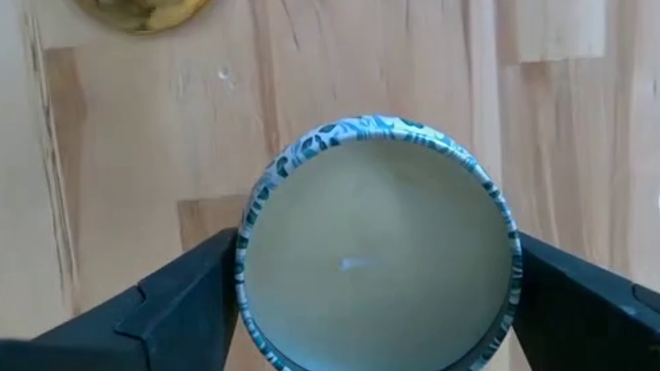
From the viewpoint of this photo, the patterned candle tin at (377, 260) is 9 centimetres away.
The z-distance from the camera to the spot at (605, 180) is 18 centimetres.
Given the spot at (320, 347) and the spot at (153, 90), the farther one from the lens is the spot at (153, 90).
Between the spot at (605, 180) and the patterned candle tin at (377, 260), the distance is 14 centimetres.
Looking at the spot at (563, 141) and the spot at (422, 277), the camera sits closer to the spot at (422, 277).
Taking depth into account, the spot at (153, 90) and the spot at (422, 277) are 13 centimetres apart.
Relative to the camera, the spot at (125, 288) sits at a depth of 18 centimetres.
